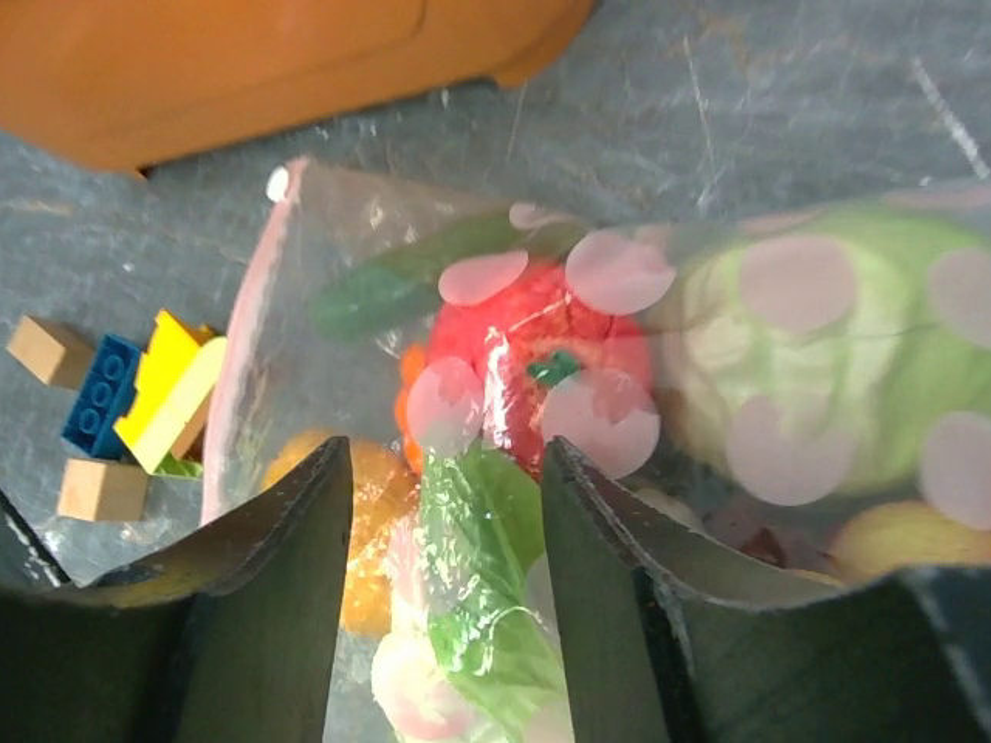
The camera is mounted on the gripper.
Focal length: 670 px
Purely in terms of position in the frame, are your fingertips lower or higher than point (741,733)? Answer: higher
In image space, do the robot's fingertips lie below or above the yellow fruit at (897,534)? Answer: above
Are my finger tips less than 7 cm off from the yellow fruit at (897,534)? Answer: no
